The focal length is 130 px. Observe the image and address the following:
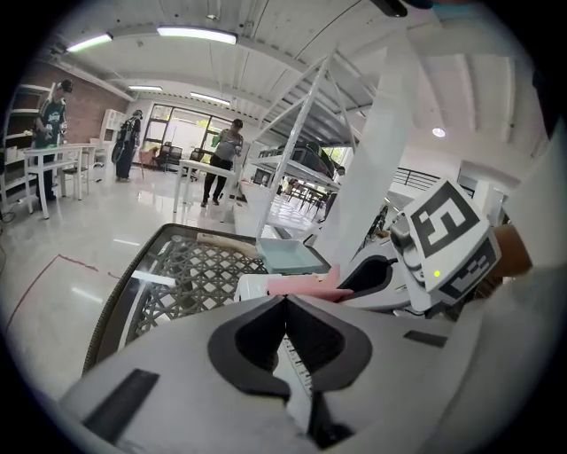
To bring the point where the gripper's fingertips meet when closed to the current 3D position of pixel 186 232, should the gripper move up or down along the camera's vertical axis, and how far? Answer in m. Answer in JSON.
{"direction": "up", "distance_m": 0.037}

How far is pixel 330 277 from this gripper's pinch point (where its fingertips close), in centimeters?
11.4

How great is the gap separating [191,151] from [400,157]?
5.47 meters

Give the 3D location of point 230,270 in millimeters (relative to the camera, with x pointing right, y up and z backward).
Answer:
(-143, -115, -333)

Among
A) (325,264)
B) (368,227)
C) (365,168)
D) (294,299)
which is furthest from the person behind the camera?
(368,227)

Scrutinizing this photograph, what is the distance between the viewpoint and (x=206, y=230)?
16.80 inches

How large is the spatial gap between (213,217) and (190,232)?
1.85m

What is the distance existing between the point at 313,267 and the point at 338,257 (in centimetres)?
53.8

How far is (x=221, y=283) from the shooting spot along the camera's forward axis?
0.28 m

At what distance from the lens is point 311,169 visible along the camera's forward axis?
0.88m

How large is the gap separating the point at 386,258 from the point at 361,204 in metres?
0.71

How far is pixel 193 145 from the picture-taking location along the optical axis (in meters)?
3.63

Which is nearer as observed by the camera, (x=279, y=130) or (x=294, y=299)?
(x=294, y=299)

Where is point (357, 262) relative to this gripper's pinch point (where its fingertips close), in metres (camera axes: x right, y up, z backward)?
(0.098, 0.004, -0.065)

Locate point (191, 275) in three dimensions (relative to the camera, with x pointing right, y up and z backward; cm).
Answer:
(-21.5, -11.1, -26.5)

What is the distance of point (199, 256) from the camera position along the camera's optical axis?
32.9 centimetres

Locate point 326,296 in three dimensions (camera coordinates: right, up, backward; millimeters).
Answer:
(57, -94, -164)

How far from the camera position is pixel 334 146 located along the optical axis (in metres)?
1.15

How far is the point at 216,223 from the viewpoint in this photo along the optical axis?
1.88 meters

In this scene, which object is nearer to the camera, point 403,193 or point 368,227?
point 368,227

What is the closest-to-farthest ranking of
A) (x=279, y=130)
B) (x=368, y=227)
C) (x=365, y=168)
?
(x=365, y=168), (x=368, y=227), (x=279, y=130)

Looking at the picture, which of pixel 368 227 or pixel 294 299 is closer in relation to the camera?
pixel 294 299

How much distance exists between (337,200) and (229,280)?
82.2 centimetres

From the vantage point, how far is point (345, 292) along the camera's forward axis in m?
0.16

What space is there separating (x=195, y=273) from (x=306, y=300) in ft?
0.97

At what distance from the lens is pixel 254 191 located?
176.6cm

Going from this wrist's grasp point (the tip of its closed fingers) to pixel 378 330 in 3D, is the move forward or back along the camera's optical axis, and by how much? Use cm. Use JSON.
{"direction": "back", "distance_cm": 6.8}
